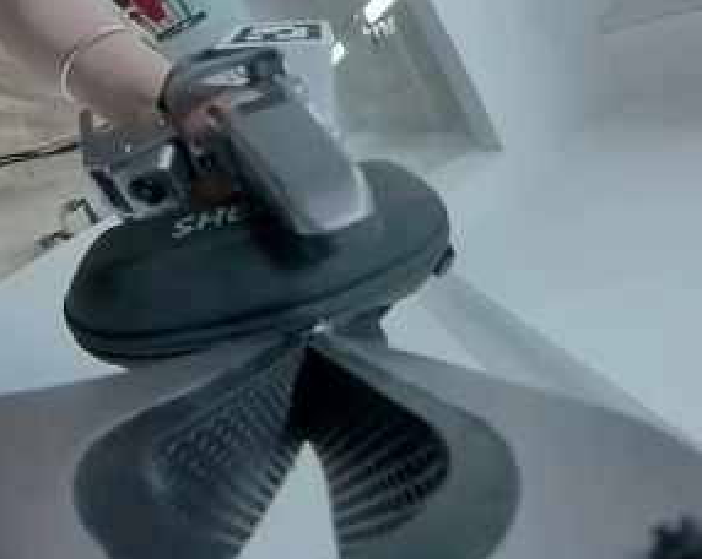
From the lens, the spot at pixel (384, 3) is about 2.86 m away.
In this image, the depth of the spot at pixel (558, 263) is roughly 1.20 m.
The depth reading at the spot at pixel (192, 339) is 0.11 m.
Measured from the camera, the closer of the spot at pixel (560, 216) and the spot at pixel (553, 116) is the spot at pixel (560, 216).
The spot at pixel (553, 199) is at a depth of 1.49 m.
